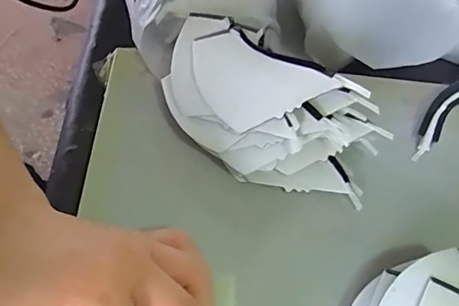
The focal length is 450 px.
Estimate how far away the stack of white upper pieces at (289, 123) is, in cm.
29.7
